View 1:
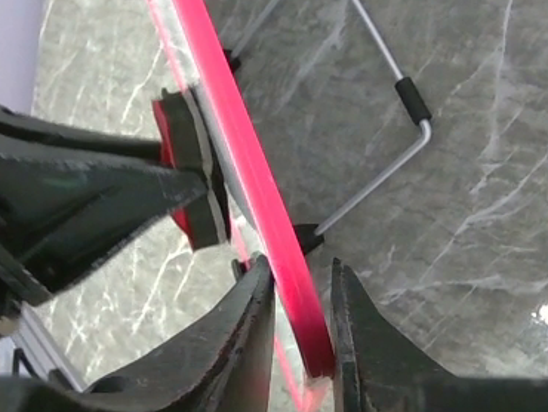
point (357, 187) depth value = 14.0 inches
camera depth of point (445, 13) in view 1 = 11.9 inches
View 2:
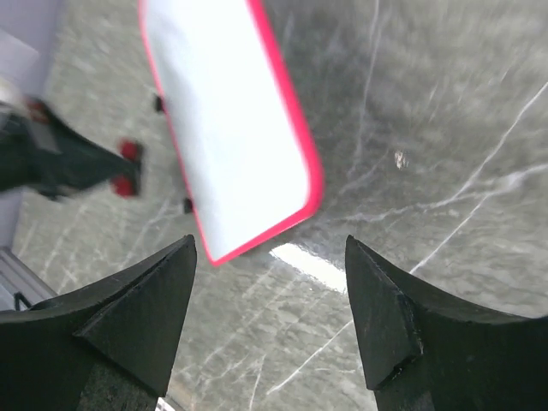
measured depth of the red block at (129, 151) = 15.5 inches
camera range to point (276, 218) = 8.9 inches
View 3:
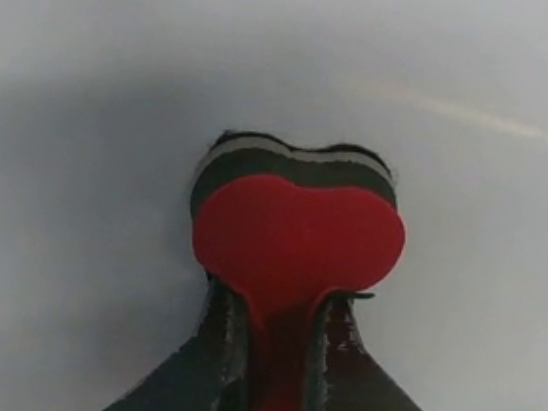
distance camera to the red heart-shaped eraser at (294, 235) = 5.1 inches
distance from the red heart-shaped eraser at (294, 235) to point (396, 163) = 1.2 inches
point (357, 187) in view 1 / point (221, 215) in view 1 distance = 4.5 inches
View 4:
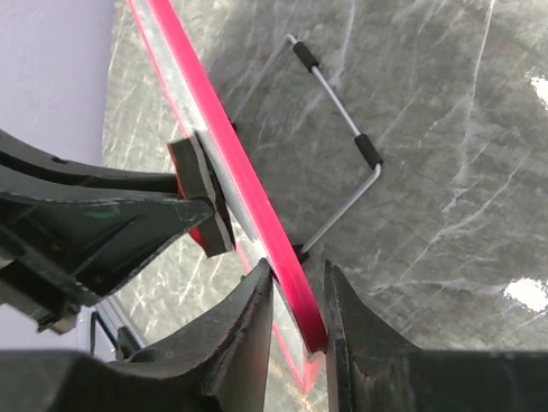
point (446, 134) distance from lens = 10.6 inches
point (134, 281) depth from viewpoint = 26.9 inches
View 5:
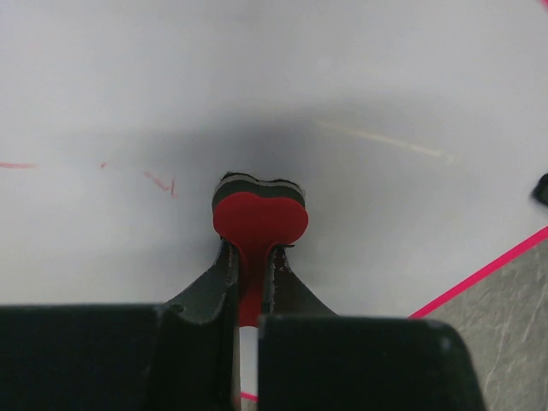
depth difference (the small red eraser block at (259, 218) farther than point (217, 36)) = 1.1 inches
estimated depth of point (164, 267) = 6.0 inches
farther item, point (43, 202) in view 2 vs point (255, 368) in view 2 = Point (43, 202) in view 2
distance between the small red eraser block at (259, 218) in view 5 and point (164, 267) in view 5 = 2.1 inches
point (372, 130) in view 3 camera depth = 5.6 inches
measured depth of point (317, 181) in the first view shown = 15.0 inches
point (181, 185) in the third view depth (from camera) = 5.6 inches
